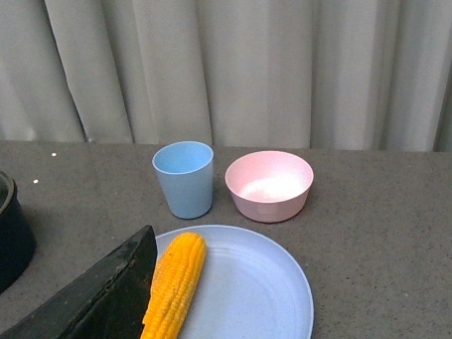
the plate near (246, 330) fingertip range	32.4 centimetres
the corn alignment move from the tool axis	11.1 centimetres to the left; 23.6 centimetres down
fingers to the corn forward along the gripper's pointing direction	20.7 centimetres
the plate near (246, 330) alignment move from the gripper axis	4.0 centimetres to the left; 27.5 centimetres down
